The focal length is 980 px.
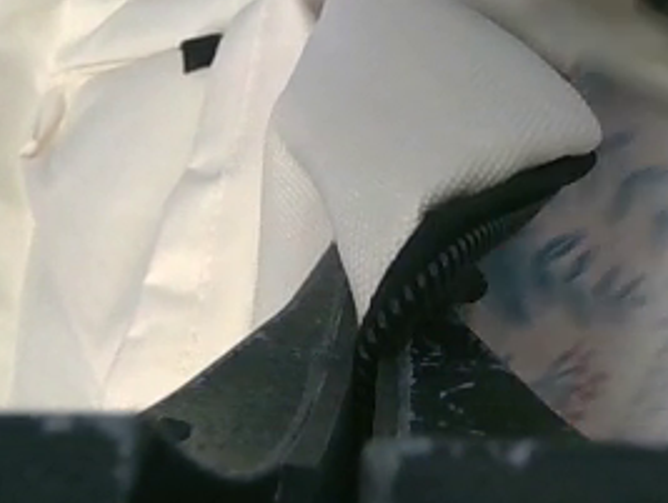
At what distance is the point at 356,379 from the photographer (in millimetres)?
93

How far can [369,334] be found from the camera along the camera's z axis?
0.337 ft

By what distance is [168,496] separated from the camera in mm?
44

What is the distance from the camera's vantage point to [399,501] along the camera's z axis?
34 mm

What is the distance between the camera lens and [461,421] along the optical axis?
8.1cm

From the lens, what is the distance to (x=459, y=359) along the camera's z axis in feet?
0.314

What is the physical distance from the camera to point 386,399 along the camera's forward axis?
0.288 ft
